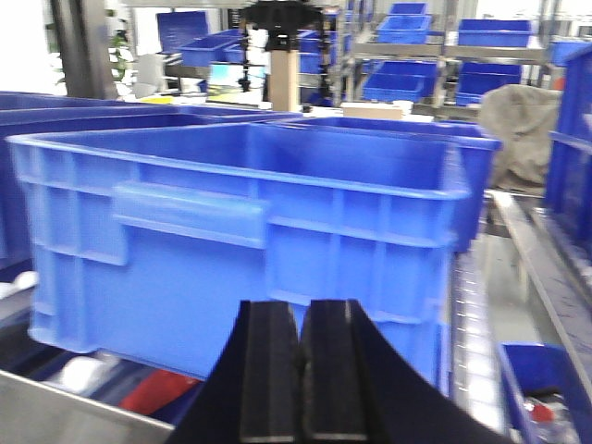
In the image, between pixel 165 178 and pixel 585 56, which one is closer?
pixel 165 178

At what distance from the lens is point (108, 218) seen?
312 millimetres

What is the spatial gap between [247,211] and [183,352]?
0.135 meters

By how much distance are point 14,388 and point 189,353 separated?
6.54 inches

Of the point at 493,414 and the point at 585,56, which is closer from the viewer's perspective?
the point at 493,414

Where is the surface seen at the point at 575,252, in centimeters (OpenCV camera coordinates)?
(42.0, 6.6, 69.2)

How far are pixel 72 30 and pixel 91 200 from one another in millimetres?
777

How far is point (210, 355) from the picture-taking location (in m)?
0.330

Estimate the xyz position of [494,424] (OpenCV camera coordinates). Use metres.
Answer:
(0.153, 0.168, 0.357)

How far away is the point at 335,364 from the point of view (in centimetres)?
8.9

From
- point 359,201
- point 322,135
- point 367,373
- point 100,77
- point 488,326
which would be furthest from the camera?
point 100,77

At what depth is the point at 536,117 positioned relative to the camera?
178.5 cm

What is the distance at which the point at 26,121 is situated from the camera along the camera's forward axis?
1.705 feet

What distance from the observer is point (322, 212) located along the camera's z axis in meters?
0.266

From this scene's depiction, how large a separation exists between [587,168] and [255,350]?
737mm

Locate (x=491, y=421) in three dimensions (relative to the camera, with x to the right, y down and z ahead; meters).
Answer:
(0.151, 0.166, 0.357)

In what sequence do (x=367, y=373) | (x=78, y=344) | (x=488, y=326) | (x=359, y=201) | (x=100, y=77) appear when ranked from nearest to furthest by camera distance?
(x=367, y=373) < (x=359, y=201) < (x=78, y=344) < (x=488, y=326) < (x=100, y=77)

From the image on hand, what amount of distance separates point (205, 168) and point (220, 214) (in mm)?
30

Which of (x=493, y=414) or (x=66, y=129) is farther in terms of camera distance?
(x=66, y=129)

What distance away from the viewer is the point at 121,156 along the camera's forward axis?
292 millimetres

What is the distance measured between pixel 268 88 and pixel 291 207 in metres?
1.496

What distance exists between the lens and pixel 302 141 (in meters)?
0.675

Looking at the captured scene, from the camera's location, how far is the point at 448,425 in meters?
0.070
